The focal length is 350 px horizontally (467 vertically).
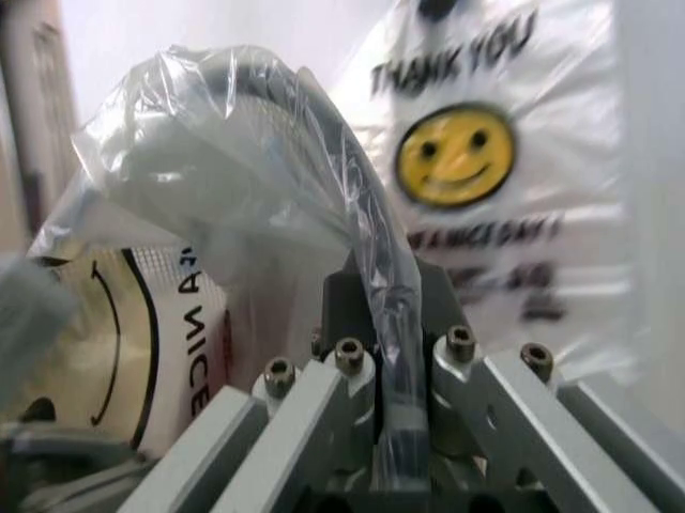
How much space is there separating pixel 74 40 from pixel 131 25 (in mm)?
197

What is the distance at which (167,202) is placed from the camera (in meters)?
0.161

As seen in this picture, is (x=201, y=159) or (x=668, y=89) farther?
(x=668, y=89)

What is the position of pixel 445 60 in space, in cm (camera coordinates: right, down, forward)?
(11.9, -16.8, 38.9)

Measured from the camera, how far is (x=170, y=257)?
7.74 inches

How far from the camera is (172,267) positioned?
0.650ft

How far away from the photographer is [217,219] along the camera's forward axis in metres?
0.161

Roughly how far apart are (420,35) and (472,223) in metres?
0.172

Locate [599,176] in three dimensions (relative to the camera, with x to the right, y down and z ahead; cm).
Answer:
(23.5, -5.6, 31.1)

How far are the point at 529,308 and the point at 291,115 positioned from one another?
1.052 feet

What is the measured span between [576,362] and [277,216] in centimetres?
31.8

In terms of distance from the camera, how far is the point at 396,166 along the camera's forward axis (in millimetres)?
407

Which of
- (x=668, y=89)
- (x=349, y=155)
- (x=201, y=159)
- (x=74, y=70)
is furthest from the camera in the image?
(x=74, y=70)

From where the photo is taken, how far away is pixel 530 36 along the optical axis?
1.113 ft

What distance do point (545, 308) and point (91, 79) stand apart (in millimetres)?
874

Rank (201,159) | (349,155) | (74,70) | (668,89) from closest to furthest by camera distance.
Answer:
(349,155) < (201,159) < (668,89) < (74,70)

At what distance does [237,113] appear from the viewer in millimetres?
137

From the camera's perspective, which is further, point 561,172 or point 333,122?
point 561,172

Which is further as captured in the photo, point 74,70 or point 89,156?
point 74,70

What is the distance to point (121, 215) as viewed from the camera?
0.174m

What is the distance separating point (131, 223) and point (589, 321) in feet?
1.224

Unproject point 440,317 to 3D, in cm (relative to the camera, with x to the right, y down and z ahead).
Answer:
(3.0, 1.3, 10.4)

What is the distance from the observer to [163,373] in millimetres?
201
